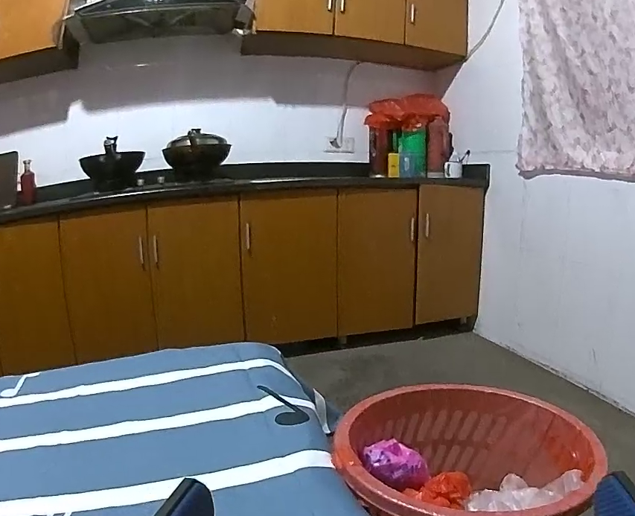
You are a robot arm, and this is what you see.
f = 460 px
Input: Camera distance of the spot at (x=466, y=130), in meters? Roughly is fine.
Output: 2.3
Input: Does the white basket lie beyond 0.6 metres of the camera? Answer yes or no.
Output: White basket not found
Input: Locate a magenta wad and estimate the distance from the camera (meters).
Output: (x=395, y=460), 0.5 metres
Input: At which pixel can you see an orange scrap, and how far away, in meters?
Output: (x=444, y=486), 0.4 metres
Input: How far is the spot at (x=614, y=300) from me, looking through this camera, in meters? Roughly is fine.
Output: 1.4
